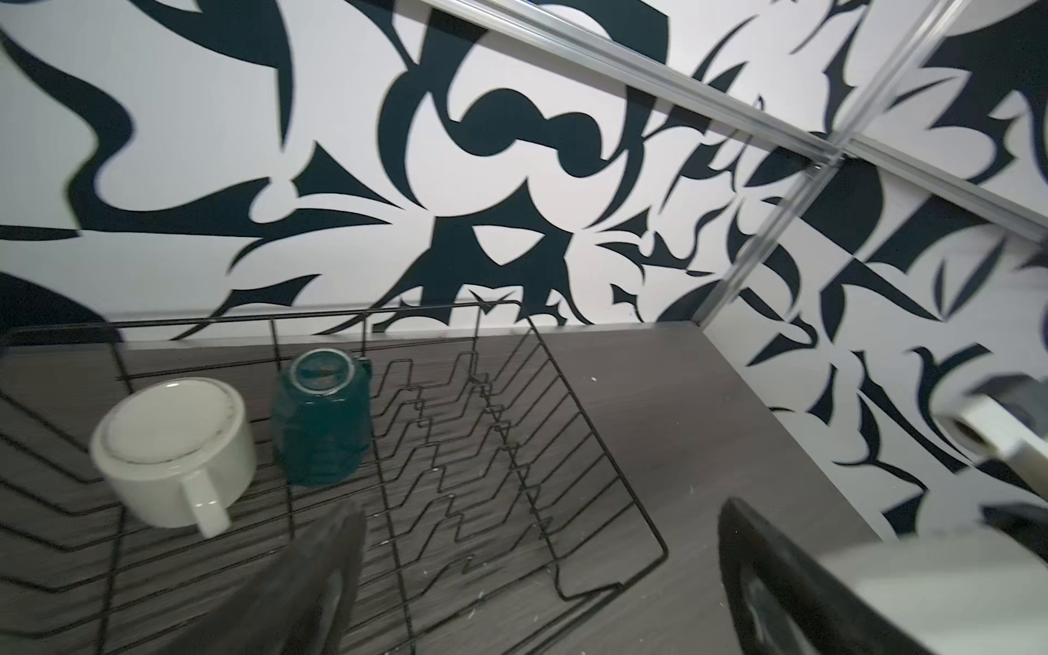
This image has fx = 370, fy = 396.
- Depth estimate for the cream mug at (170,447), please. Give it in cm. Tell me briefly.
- I'd estimate 25.7 cm.
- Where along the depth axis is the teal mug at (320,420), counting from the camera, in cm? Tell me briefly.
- About 29.7 cm.
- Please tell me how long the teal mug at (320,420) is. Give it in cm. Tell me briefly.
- About 12.9 cm, I think.
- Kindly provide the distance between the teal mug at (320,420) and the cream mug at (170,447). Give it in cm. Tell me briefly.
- They're about 9.2 cm apart.
